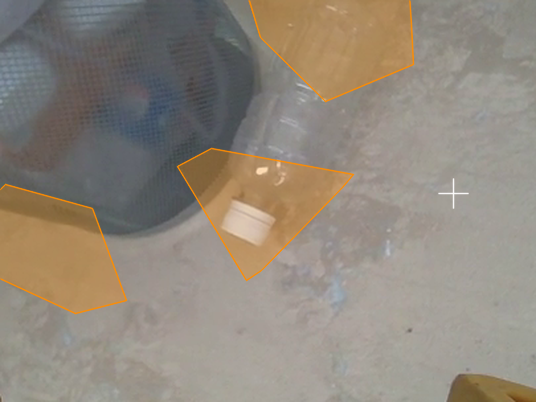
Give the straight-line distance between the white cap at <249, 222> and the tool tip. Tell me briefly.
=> Estimated at 23.4 centimeters.
